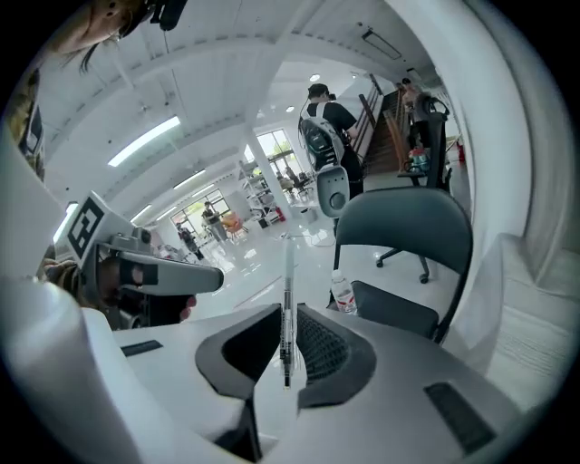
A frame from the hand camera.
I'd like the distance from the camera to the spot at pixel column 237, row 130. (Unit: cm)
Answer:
271.3 centimeters.
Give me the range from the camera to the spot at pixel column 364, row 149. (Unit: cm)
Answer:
321.3 centimeters.
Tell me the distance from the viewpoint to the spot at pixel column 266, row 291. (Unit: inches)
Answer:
62.4 inches.
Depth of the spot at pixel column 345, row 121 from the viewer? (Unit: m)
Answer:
0.887 meters.
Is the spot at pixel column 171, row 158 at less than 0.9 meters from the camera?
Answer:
No.
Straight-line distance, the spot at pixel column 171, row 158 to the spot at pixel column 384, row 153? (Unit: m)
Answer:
4.998 meters.
